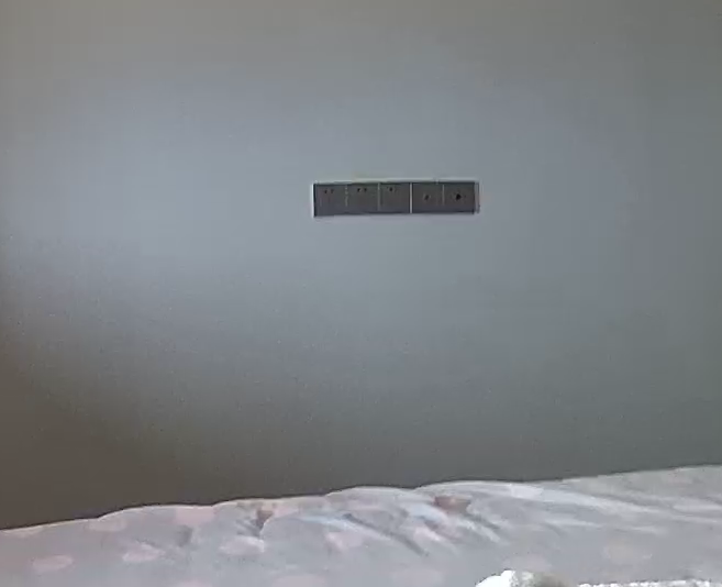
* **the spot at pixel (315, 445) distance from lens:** 2.07 m.
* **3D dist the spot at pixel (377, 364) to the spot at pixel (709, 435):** 0.95 m.
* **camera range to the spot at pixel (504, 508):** 1.26 m.
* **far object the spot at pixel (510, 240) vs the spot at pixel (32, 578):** The spot at pixel (510, 240).
